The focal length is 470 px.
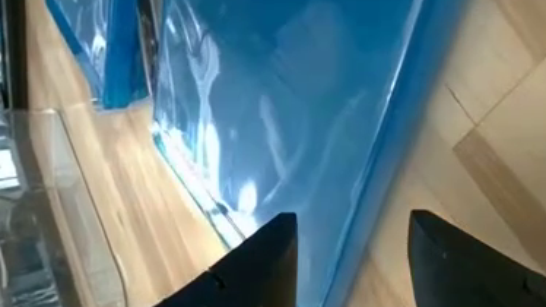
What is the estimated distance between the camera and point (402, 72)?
0.383ft

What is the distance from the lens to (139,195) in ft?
1.112

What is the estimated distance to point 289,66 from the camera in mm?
151

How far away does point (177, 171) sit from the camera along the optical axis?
0.256 meters

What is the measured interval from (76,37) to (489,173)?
0.876 feet

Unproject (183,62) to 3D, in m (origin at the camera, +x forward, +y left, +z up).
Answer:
(0.215, 0.040, 0.041)

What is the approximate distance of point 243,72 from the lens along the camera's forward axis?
0.176 metres

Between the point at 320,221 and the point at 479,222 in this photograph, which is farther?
the point at 320,221

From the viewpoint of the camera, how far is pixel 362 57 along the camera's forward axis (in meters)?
0.124

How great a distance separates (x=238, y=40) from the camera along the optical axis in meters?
0.173

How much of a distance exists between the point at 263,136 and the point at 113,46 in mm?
125

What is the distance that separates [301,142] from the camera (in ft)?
0.506

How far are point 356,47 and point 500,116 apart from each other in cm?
4.1

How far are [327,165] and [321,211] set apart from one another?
16 millimetres

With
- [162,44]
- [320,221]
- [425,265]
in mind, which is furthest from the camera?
[162,44]

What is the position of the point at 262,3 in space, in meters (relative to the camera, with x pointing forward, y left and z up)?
(0.157, 0.003, 0.050)

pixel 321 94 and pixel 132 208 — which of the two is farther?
pixel 132 208

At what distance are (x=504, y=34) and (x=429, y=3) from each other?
1.8cm

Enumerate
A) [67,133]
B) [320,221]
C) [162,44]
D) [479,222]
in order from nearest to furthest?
[479,222] < [320,221] < [162,44] < [67,133]

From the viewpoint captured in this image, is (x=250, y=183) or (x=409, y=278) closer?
(x=409, y=278)

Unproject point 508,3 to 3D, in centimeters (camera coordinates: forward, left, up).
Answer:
(10.1, -5.3, 3.3)

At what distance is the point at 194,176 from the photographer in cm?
23.3

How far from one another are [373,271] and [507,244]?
0.167ft
